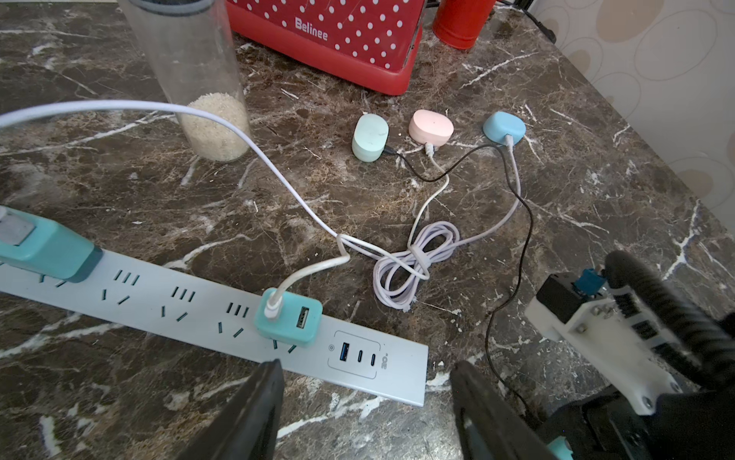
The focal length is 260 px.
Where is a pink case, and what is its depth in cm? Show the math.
Pixel: (431, 125)
Opposite edges: (409, 123), (452, 134)
Span in pixels = √((452 − 409)² + (134 − 123)²) = 44 px
Actual span ≈ 6.0 cm
Depth = focal length × actual span ÷ span in pixels = 260 × 6.0 ÷ 44 = 35.5 cm
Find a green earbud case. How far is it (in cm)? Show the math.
Pixel: (370, 137)
Opposite edges: (362, 161), (376, 115)
Span in pixels = √((376 − 362)² + (161 − 115)²) = 48 px
Actual span ≈ 5.9 cm
Depth = focal length × actual span ÷ span in pixels = 260 × 5.9 ÷ 48 = 32.0 cm
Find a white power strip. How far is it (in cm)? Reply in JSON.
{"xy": [400, 374], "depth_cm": 20.6}
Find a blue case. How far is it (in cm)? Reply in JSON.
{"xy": [504, 125], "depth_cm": 38.0}
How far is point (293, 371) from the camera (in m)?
0.19
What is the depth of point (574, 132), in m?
0.46
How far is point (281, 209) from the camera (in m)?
0.28
